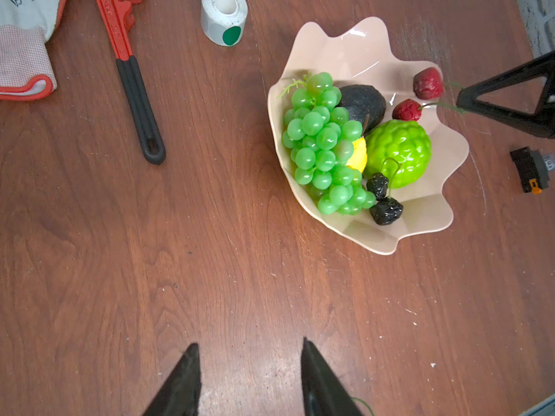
Which word wrongly describes where the white tape roll is relative to the dark avocado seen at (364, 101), left or right? -> Right.
Which direction, as seen by the camera, would carry the dark avocado away from the white tape roll rather than toward it: left or right? -> Right.
If the photo were rotated 90 degrees clockwise, which would be further left: the white tape roll or the dark avocado? -> The dark avocado.
